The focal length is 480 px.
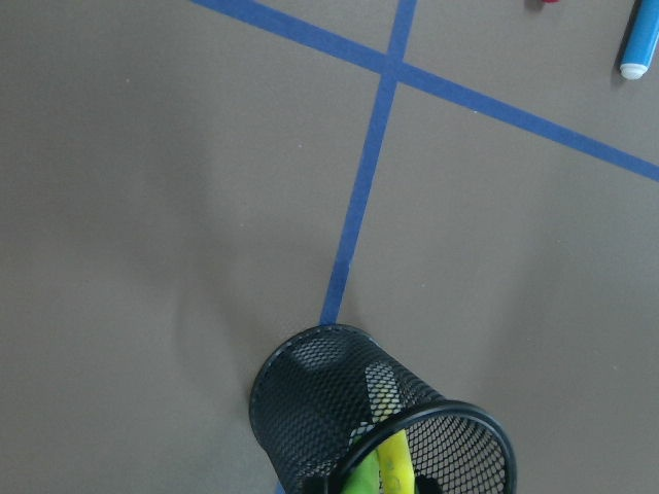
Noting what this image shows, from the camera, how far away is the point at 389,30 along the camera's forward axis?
0.237 meters

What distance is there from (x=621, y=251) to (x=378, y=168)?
20.6 centimetres

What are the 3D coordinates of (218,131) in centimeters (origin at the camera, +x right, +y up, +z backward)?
(-5.0, 5.1, -21.4)

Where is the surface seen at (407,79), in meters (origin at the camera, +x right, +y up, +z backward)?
(0.040, 0.086, -0.246)

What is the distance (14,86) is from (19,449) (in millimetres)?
153

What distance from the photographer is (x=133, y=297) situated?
0.213 meters

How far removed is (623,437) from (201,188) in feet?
1.258

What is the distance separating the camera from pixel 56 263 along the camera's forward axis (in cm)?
19.8

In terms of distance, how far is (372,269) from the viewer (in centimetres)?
25.9

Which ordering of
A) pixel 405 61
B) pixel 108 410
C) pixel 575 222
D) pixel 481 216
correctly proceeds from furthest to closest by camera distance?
pixel 575 222 → pixel 481 216 → pixel 405 61 → pixel 108 410

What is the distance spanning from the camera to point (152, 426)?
0.228 m

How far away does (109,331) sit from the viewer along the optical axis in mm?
212

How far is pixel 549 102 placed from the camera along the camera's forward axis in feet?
0.937

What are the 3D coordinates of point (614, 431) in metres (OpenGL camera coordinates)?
(0.225, -0.148, -0.374)

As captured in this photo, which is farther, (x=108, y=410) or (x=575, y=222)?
(x=575, y=222)

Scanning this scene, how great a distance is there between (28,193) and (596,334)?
35.9cm

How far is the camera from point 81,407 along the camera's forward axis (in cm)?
21.3

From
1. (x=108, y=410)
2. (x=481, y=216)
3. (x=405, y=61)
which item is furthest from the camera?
(x=481, y=216)

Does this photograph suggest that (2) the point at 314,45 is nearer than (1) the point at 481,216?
Yes

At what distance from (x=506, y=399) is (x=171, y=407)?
0.709ft

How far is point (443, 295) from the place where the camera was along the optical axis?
282 millimetres

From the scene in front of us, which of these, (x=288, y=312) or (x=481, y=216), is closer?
(x=288, y=312)
